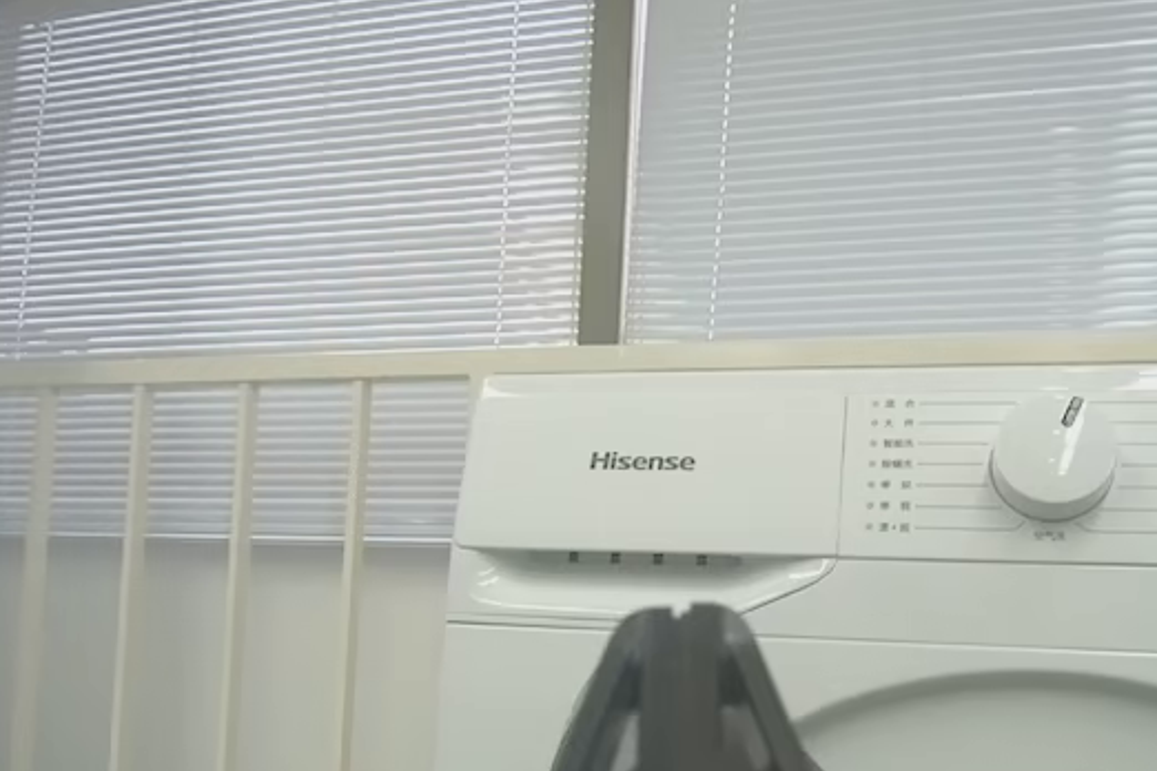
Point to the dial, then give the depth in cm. (x=1053, y=455), 48.3 centimeters
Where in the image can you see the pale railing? (x=125, y=643)
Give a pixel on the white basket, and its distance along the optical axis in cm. I don't see a white basket.
